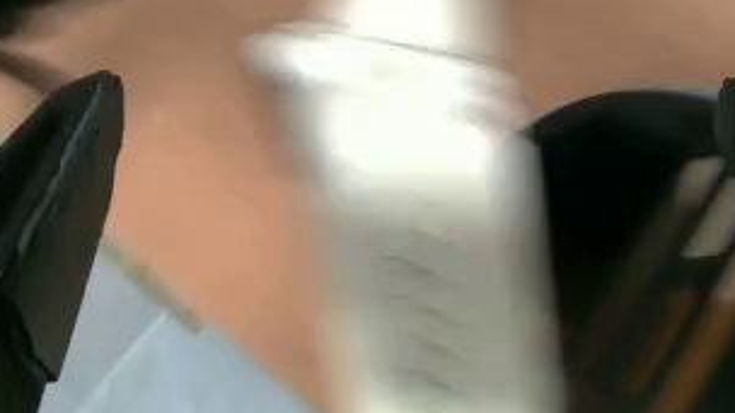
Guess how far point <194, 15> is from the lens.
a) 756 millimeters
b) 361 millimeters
a)

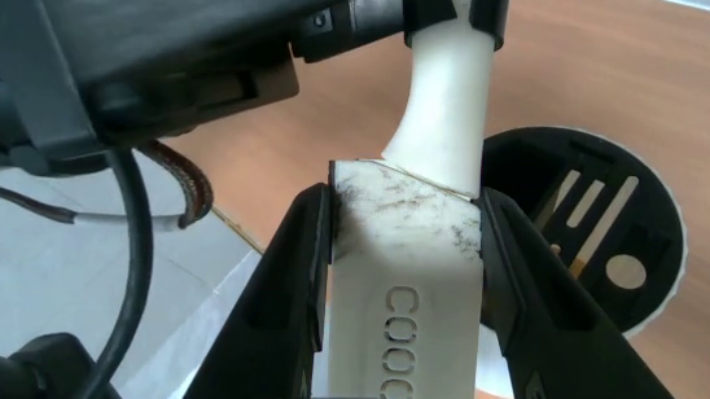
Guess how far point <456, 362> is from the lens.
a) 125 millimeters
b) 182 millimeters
a)

